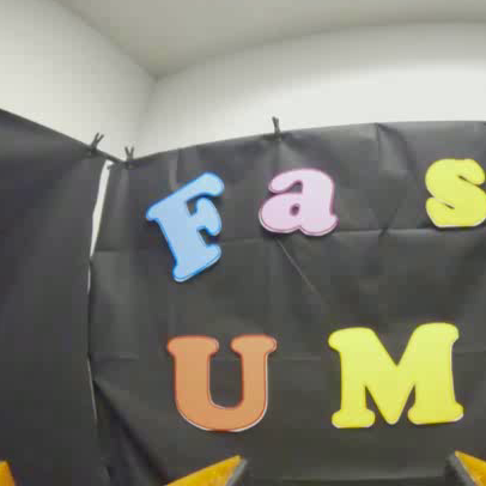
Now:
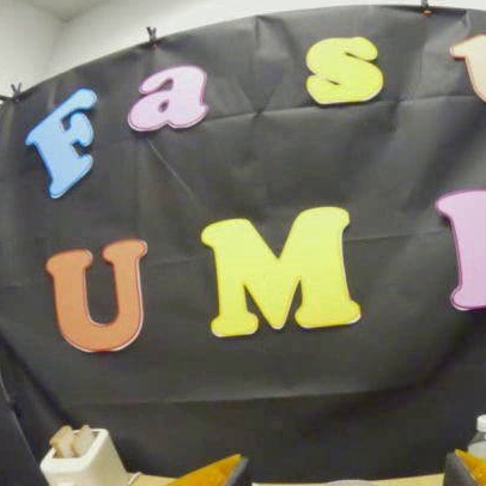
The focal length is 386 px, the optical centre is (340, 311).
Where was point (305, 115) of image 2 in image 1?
[424, 236]
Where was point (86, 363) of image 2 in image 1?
[202, 439]
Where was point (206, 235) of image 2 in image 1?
[333, 339]
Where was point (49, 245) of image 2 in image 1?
[172, 327]
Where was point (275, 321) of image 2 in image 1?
[390, 417]
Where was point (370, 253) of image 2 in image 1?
[474, 363]
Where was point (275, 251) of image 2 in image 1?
[395, 359]
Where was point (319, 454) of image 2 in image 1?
out of view
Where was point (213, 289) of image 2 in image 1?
[337, 387]
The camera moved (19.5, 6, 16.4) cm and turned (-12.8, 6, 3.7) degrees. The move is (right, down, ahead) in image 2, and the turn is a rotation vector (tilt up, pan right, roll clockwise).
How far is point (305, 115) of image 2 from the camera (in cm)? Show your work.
Match in image 1: (424, 236)
Lens distortion: too large to triangulate
Depth by eye ≈ 83.6 cm
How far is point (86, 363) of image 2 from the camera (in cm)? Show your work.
Match in image 1: (202, 439)
Lens distortion: too large to triangulate
Depth by eye ≈ 85.8 cm
